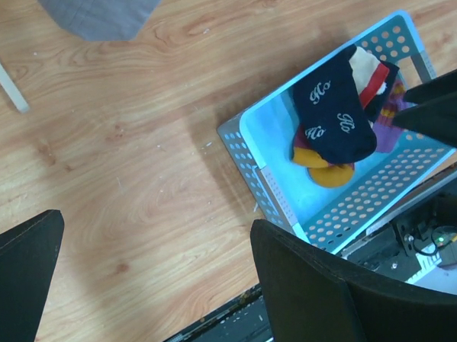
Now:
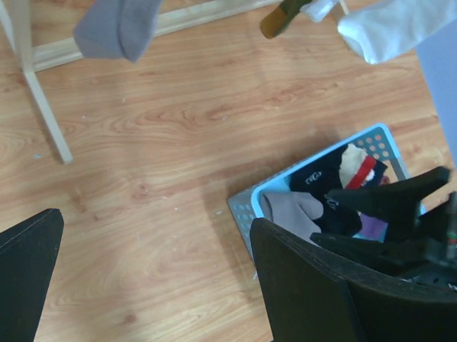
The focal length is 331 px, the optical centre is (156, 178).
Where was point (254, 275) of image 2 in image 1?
[254, 208]
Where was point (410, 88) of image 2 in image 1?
out of view
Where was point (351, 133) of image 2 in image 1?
[364, 28]
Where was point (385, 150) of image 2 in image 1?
[405, 44]
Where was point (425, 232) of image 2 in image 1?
moved
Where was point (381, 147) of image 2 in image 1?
[400, 41]
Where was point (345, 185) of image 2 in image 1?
[359, 97]
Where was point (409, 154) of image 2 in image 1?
[436, 45]
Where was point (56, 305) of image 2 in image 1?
hidden
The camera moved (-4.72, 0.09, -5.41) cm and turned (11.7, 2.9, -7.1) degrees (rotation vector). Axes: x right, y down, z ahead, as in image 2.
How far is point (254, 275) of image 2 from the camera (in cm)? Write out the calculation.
In image 1: (254, 208)
Lens distortion: small
With the camera's turn undone = (254, 208) rotated by (-11.7, -2.9, 7.1) degrees = (231, 289)
Shift in x = 231 - 254 = -23 px
Pixels from centre = 231 - 156 = 75 px
Depth = (focal length * move right - pixels from centre * move ahead) / shift = (331 * (-4.72) - 75 * (-5.41)) / (-23) = (-1562.32 - (-405.75)) / (-23) = -1156.57 / (-23) = 50.3 cm
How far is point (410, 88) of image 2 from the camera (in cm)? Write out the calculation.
In image 1: out of view, so can't triangulate
Depth ~ 69.2 cm
